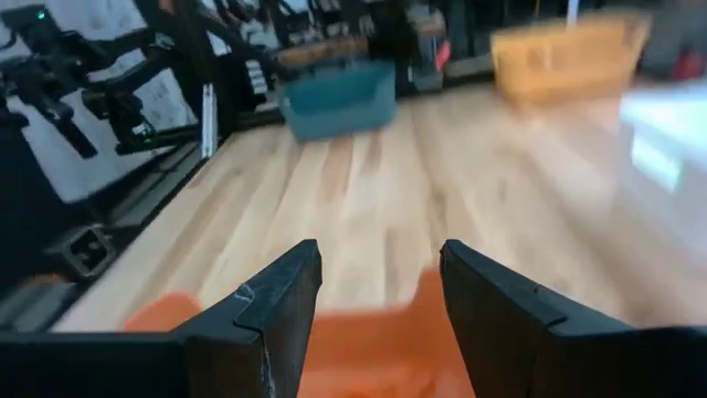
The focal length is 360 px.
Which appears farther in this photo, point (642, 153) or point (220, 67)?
point (220, 67)

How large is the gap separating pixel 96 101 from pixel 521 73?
2.596ft

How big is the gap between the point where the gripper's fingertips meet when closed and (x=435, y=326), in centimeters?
12.2

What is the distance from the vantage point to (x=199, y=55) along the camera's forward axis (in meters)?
0.673

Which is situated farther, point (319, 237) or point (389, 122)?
point (389, 122)

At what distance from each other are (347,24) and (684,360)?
0.561 m

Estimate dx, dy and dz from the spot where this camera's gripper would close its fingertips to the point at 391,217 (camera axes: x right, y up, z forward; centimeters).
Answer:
(3.2, -0.5, 28.3)

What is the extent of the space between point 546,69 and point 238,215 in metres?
0.493

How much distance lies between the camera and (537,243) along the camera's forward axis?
12.15 inches

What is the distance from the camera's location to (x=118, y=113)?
752mm

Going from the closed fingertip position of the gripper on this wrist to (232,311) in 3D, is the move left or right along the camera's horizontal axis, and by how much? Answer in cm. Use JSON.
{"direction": "left", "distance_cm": 3.2}

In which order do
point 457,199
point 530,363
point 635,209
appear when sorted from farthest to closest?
1. point 457,199
2. point 635,209
3. point 530,363

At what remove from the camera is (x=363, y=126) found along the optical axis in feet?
1.953

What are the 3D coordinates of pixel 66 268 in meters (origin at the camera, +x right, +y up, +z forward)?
(-0.295, -0.075, 0.367)

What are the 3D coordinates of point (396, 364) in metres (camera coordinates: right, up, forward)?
(0.027, -0.105, 0.224)

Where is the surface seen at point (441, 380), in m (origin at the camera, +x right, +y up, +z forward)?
(0.053, -0.110, 0.212)

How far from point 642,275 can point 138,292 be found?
0.446m

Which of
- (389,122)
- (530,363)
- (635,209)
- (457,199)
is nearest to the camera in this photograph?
(530,363)

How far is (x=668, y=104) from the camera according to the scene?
0.302 m

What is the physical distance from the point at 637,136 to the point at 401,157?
282 millimetres

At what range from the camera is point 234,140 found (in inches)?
30.00

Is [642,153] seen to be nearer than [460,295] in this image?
No

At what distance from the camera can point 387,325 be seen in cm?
21.7

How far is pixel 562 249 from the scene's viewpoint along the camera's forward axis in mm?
296

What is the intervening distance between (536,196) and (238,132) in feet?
2.025

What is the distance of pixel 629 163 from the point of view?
30.3 centimetres

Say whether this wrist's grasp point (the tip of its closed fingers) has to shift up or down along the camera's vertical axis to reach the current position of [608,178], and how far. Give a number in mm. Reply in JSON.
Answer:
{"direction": "up", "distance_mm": 36}
